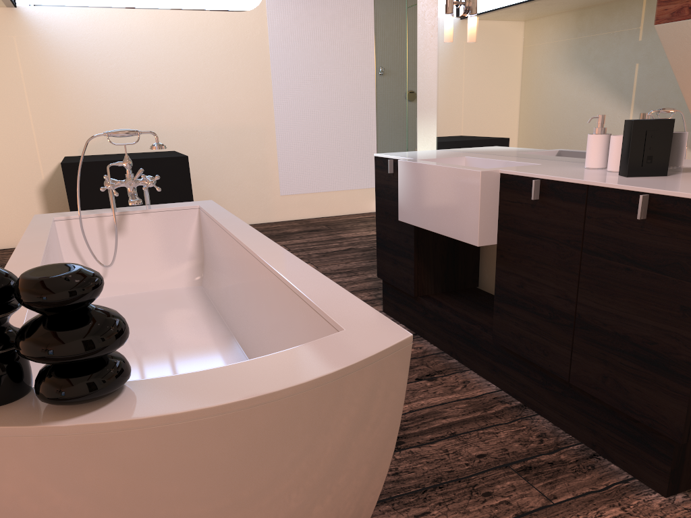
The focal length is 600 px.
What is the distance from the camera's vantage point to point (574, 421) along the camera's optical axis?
6.47ft

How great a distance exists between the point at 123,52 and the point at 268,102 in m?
1.33

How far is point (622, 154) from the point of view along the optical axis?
69.7 inches

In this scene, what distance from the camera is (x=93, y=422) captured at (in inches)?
33.3

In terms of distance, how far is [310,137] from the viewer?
19.5ft

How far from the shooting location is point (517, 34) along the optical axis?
244 centimetres

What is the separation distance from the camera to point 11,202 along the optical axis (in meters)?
5.09

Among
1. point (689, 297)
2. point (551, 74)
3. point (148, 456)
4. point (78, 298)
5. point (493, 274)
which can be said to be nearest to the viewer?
point (78, 298)

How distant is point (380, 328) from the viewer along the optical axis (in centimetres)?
117

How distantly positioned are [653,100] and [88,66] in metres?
4.63

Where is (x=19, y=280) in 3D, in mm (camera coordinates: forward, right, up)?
(839, -458, 3)

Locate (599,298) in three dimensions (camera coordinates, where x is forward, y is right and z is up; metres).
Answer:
(1.74, 0.74, -0.05)

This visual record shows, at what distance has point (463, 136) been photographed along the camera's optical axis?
2.89 m

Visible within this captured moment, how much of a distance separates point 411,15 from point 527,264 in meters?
3.94

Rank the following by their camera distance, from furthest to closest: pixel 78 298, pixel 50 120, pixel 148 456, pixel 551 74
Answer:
1. pixel 50 120
2. pixel 551 74
3. pixel 148 456
4. pixel 78 298

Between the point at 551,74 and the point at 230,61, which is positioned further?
the point at 230,61

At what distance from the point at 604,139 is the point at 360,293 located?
188cm

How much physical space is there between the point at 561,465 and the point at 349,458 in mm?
994

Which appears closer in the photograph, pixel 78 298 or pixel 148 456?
pixel 78 298

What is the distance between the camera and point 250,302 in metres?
1.97

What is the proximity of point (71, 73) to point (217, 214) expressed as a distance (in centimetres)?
338

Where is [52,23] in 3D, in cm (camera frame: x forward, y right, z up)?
(489, -240, 212)

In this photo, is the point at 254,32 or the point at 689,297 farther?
the point at 254,32
